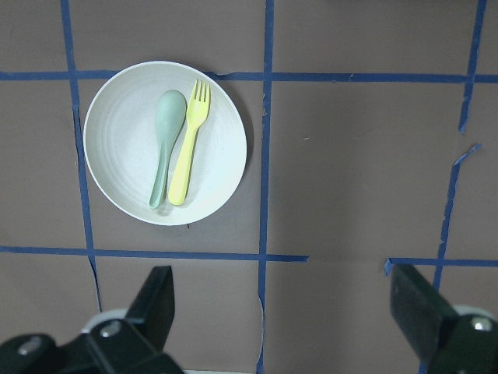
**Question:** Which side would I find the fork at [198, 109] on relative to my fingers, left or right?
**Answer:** It's left for the fork at [198, 109].

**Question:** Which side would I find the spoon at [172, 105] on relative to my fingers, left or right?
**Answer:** It's left for the spoon at [172, 105].

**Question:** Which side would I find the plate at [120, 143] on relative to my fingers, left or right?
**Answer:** It's left for the plate at [120, 143].

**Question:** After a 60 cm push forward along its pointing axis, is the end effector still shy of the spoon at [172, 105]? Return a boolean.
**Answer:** false

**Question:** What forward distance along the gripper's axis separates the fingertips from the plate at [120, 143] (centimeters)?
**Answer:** It's 31.6 cm.

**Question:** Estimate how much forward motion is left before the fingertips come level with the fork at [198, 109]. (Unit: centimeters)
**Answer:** 30.6 cm along the approach axis.

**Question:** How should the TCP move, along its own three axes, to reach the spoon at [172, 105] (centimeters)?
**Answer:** It's 11.9 cm to the left, 7.5 cm up and 30.2 cm forward in the gripper's frame.

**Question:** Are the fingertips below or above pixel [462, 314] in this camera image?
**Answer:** In the camera image, the fingertips are above pixel [462, 314].

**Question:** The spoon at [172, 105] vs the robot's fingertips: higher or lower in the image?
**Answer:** In the image, the spoon at [172, 105] appears higher than the robot's fingertips.

